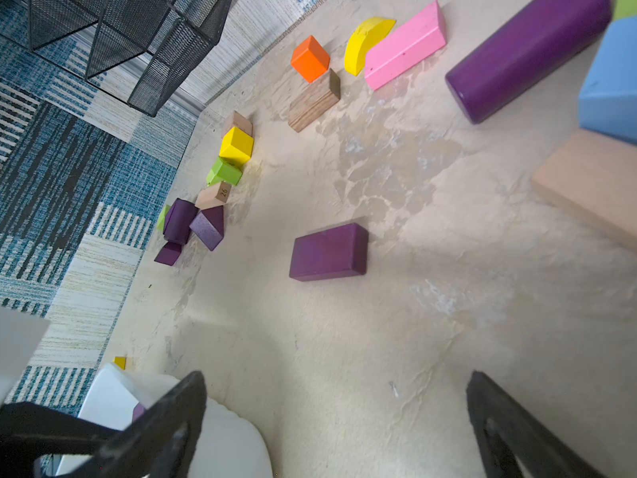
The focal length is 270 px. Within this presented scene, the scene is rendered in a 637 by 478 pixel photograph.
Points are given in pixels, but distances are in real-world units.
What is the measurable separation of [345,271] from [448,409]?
82 millimetres

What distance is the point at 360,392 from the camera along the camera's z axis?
0.146 m

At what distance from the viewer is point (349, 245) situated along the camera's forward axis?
0.541 ft

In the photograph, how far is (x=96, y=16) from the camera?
52.6 centimetres

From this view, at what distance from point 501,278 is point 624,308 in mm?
38

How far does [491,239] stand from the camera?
0.402 ft

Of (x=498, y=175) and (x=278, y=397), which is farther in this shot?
(x=278, y=397)

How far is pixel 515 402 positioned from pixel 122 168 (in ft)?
2.618

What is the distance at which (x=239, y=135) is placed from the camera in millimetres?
356

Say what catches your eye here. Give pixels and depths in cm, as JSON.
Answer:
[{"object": "cylinder", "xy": [526, 57], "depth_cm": 11.5}]

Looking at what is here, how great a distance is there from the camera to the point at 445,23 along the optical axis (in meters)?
0.185

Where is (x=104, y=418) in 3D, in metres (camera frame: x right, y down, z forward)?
(-0.211, 0.167, 0.284)

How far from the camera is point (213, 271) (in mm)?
327

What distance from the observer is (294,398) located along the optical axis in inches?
7.02

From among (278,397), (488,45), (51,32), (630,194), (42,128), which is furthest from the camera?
(42,128)

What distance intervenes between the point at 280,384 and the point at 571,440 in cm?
15.7

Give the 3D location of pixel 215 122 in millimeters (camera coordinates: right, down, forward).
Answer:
(-204, -218, 554)

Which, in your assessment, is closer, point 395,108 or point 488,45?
point 488,45
